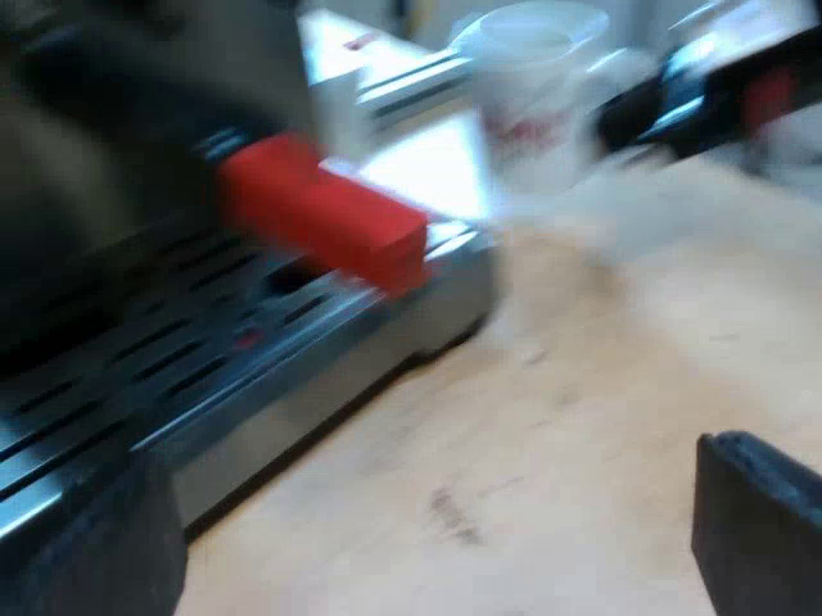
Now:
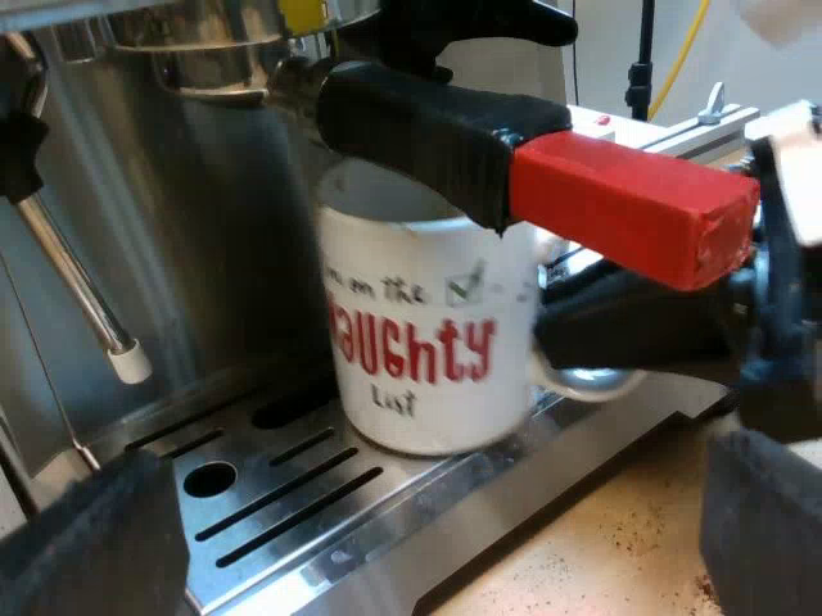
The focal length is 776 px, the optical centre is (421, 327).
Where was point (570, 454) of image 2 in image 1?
[320, 392]
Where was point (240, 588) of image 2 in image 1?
out of view
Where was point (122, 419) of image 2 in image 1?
out of view
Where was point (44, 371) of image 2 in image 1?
out of view
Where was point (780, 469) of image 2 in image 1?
on the gripper
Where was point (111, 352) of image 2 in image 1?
out of view
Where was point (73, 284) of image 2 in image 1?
out of view
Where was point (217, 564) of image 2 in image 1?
out of view
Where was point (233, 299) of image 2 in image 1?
out of view
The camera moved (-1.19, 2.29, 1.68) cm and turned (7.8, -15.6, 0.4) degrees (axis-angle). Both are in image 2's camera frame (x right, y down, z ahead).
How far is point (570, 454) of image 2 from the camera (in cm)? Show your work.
Same point in image 1: (320, 392)
Lens distortion: small
Without the rotation = (320, 392) rotated by (-7.8, 15.6, -0.4) degrees = (534, 501)
Shift in y = 501 - 454 = 47 px
Pixels from centre = 501 - 327 = 174 px
Depth = (focal length * move down - pixels from centre * move ahead) / shift = (776 * 2.29 - 174 * 1.68) / 47 = (1777.04 - 292.32) / 47 = 1484.72 / 47 = 31.6 cm
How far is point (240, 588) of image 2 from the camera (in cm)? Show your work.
Same point in image 1: out of view, so can't triangulate
Depth by eye ≈ 24.2 cm
